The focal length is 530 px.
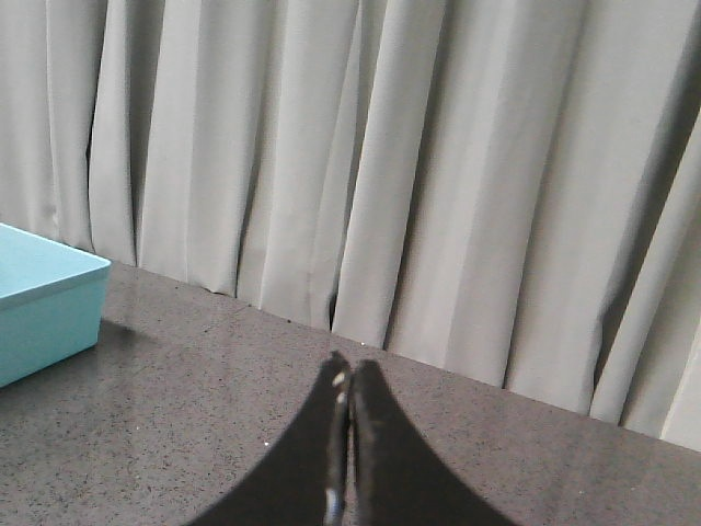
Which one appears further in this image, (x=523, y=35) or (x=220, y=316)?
(x=220, y=316)

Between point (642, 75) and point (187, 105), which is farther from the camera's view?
point (187, 105)

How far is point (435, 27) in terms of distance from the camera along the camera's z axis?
24.86 inches

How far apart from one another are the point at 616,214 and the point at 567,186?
0.060m

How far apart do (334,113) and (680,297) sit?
462 millimetres

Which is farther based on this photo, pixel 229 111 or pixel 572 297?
pixel 229 111

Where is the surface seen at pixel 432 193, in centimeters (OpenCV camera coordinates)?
(10.0, -7.5, 68.9)

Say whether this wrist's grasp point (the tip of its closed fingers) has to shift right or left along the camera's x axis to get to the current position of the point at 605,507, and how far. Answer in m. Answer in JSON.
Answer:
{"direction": "right", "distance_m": 0.237}

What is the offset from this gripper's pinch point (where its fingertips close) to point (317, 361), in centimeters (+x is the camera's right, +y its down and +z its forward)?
(-4.8, 10.7, 56.3)

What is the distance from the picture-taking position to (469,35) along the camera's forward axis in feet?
2.060

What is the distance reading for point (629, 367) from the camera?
0.641 meters

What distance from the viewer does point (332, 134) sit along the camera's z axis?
0.684 metres

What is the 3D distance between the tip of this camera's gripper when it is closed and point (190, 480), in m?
0.402

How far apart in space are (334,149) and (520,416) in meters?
0.399

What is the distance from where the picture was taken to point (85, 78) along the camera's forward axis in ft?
2.652

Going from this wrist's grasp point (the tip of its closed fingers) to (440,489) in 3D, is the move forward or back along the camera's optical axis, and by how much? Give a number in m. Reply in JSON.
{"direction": "back", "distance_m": 0.048}

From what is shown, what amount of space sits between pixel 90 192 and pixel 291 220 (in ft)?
1.190

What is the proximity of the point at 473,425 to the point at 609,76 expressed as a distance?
41.2cm

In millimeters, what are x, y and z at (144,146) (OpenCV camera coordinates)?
(-317, -159, 812)

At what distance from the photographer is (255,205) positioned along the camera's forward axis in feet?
2.581

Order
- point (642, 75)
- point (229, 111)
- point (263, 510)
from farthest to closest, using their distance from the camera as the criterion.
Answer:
point (229, 111), point (642, 75), point (263, 510)

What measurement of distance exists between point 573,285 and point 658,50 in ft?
0.881

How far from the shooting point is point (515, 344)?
2.287ft

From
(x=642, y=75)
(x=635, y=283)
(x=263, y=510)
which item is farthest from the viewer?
(x=635, y=283)

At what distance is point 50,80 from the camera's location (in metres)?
0.809

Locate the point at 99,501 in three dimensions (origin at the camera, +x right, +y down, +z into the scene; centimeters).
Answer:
(-19.9, 19.4, 42.0)

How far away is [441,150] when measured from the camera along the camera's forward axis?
2.204 ft
